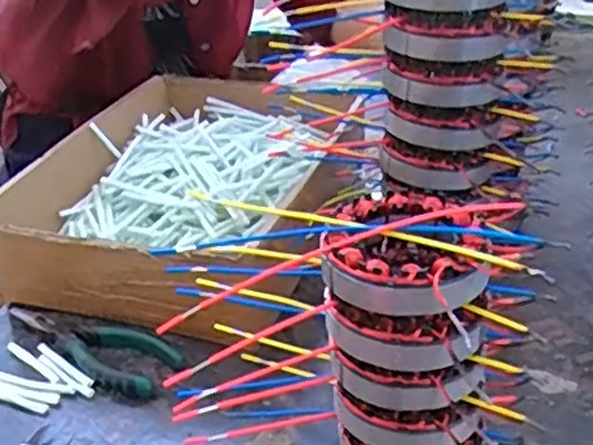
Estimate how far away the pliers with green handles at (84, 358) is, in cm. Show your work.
Opposite edges: (10, 315), (185, 365)
Physical size ≈ 14.2 cm
Size in the image = √((185 − 10)² + (365 − 315)²) = 182 px
Focal length ≈ 730 px
Distance from the camera = focal length × physical size ÷ size in the image = 730 × 14.2 ÷ 182 = 57.0 cm
